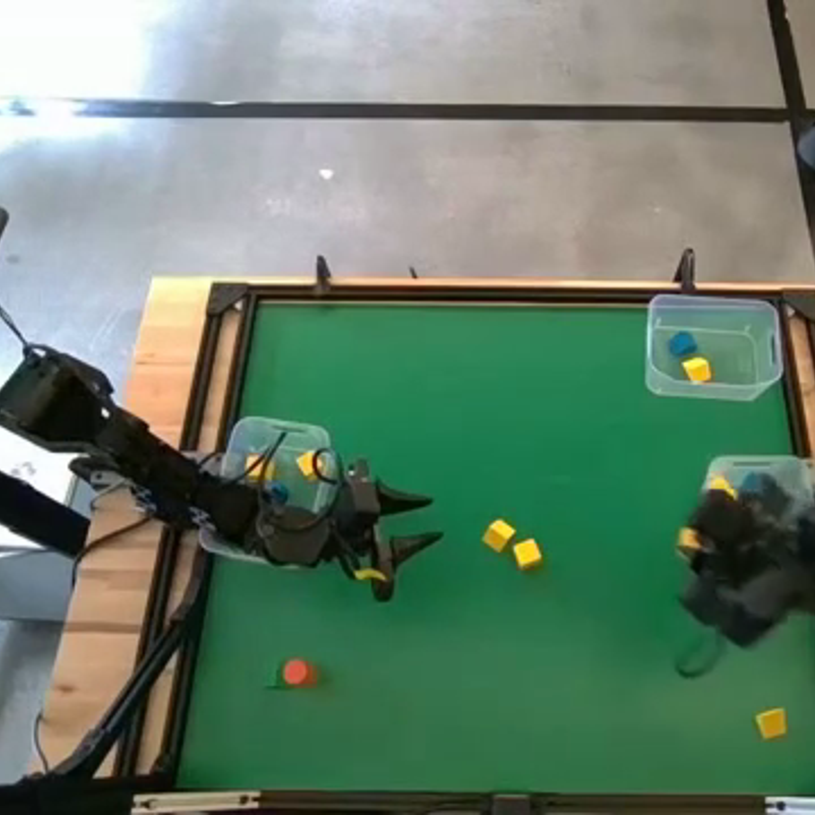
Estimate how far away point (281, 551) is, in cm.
77.3
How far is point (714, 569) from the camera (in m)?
0.80
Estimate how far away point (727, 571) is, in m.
0.79
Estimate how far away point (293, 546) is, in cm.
77.8
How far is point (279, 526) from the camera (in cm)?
78.1
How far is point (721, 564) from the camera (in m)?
0.80
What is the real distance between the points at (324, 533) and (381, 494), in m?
0.09
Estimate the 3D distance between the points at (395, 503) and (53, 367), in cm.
41.4
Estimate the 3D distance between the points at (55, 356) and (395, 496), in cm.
40.9
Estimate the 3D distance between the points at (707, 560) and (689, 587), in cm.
4.9
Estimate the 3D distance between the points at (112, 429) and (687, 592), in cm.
61.0
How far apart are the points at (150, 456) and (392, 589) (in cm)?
30.3
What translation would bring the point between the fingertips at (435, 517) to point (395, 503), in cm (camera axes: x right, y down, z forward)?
-5.2, -1.8, -0.5
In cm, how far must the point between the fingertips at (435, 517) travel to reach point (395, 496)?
5.9
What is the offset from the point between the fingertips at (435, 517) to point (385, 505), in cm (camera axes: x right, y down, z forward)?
-6.4, -1.5, -0.4
